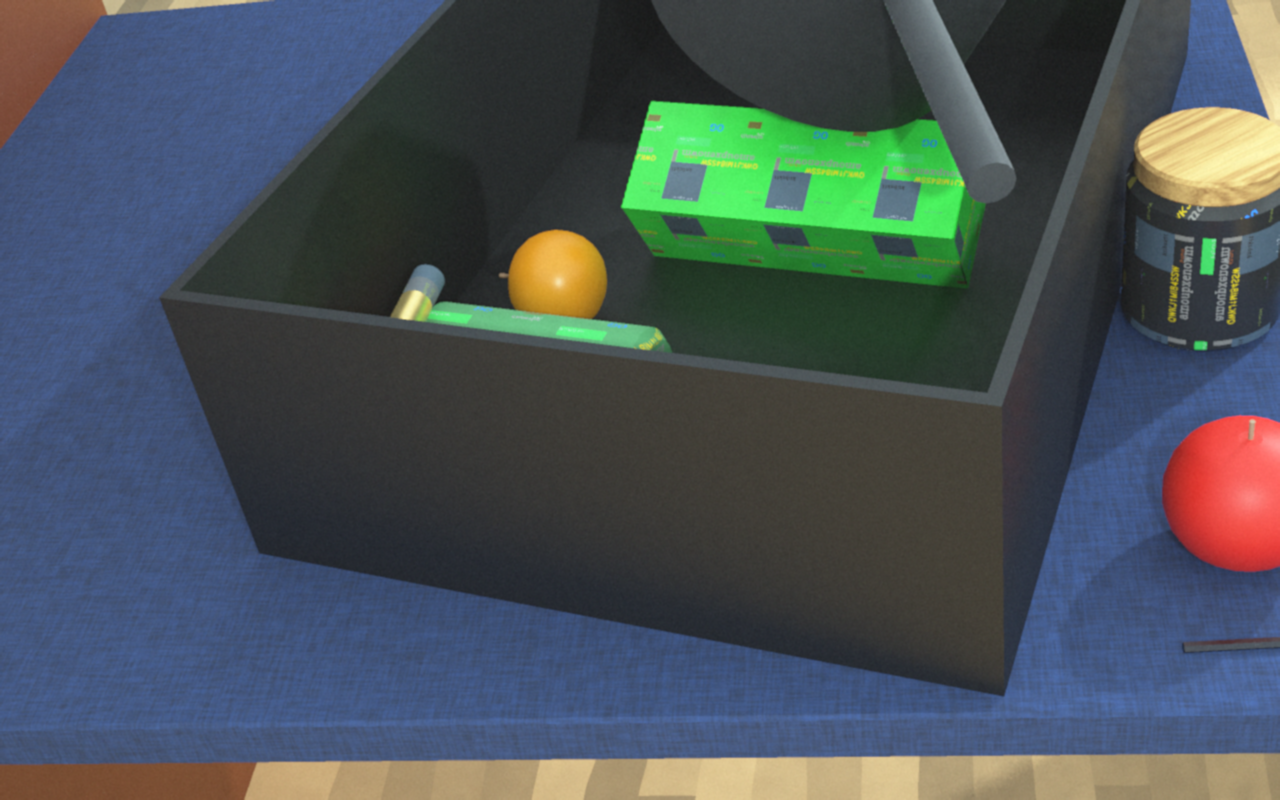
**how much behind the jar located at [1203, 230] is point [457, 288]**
Around 0.189 meters

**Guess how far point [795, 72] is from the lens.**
Around 0.912 meters

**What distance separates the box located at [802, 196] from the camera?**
Around 0.977 meters

